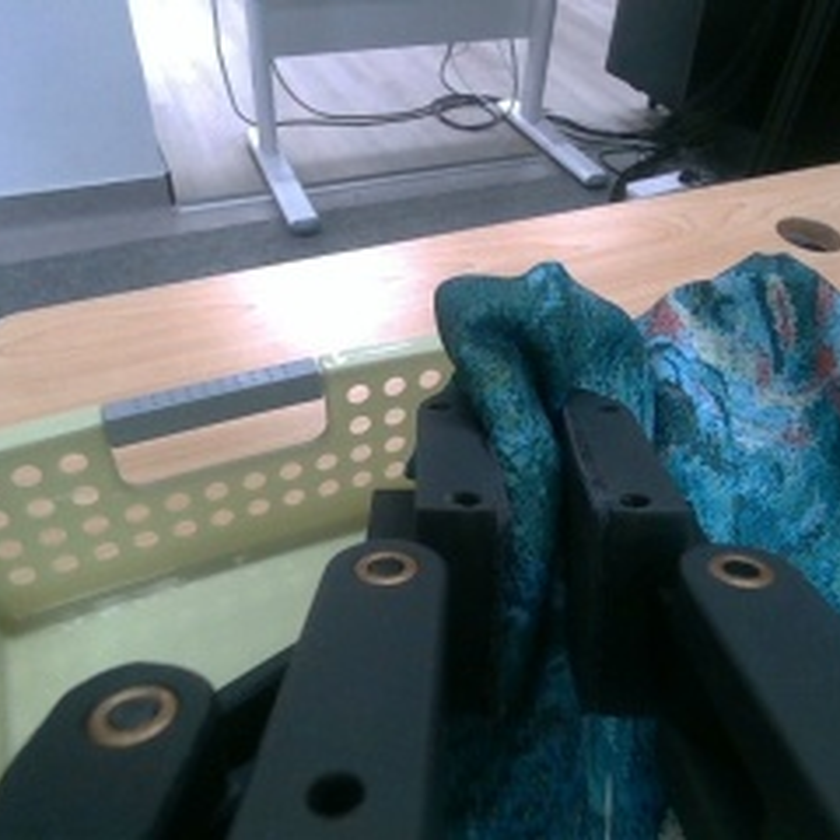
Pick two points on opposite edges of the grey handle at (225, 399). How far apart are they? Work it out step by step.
Real size ≈ 7.5 cm
Edges: (107, 426), (319, 378)
Size in the image = √((319 − 107)² + (426 − 378)²) = 217 px
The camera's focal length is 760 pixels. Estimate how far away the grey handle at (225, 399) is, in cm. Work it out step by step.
Depth = focal length × real size / size in the image = 760 × 7.5 / 217 = 26.3 cm
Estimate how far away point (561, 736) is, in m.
0.09
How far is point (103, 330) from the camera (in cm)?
42.2
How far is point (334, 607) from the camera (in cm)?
6.6
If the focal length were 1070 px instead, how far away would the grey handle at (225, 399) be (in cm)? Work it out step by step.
Depth = focal length × real size / size in the image = 1070 × 7.5 / 217 = 37.0 cm
